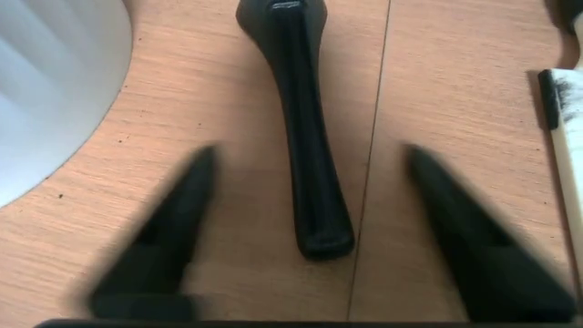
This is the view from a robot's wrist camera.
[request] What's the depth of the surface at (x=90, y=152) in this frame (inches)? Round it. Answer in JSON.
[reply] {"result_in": 6}
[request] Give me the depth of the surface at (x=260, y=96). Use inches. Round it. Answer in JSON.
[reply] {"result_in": 6}
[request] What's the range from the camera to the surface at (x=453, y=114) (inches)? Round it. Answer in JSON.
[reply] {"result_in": 6}
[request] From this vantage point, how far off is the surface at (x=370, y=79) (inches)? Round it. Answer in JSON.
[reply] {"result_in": 6}
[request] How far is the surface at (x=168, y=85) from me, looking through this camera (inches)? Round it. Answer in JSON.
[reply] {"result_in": 6}
